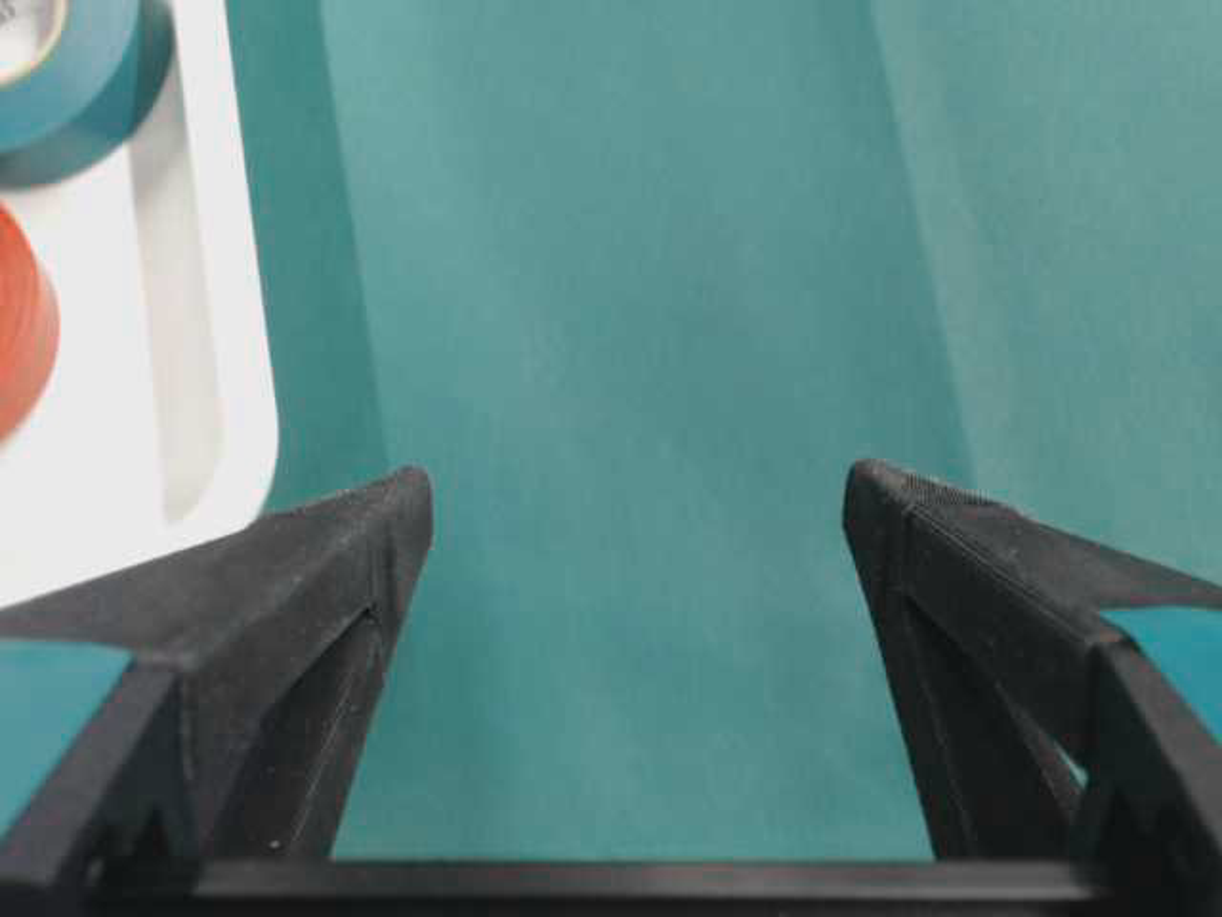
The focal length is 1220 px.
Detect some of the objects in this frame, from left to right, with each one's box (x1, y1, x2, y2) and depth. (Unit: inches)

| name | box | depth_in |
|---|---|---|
| blue tape roll | [0, 0, 172, 187] | 11.1 |
| white plastic tray | [0, 0, 277, 608] | 11.0 |

